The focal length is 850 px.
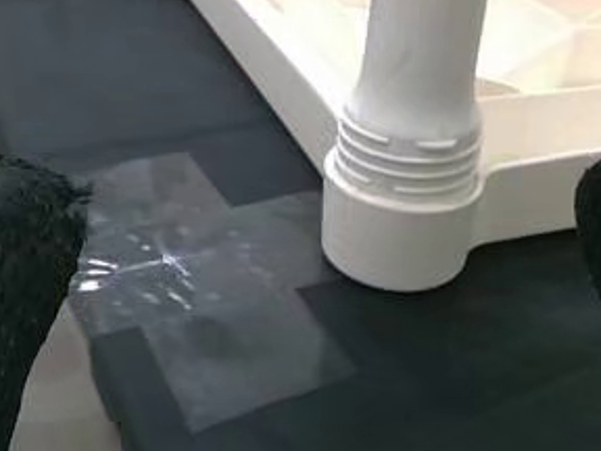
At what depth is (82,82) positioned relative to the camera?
439 millimetres

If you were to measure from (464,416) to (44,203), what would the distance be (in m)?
0.196

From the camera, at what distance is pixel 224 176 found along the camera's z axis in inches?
14.47

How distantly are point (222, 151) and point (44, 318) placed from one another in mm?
301

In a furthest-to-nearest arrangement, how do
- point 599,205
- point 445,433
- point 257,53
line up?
1. point 257,53
2. point 445,433
3. point 599,205

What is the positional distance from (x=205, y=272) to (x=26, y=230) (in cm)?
22.8

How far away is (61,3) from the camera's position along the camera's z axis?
0.538 m

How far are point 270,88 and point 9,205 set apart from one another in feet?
1.139

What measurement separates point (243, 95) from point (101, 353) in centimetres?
20.0

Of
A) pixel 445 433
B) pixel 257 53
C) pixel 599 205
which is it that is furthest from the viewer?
pixel 257 53

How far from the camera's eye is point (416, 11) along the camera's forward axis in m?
0.261

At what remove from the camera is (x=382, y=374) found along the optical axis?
273 mm

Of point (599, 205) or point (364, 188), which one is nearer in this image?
point (599, 205)

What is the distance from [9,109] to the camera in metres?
0.410

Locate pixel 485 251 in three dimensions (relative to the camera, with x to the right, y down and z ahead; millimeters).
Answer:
(70, 9, 332)

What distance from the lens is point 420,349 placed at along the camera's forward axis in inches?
11.16

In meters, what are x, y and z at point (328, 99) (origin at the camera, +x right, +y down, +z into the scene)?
(0.012, -0.053, 0.353)

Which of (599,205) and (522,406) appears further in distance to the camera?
(522,406)

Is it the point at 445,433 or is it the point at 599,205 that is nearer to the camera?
the point at 599,205

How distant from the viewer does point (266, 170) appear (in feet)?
1.232

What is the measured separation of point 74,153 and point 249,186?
8.3 cm

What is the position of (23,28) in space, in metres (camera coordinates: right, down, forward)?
(-0.169, -0.120, 0.500)

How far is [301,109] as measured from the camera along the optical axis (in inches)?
15.11
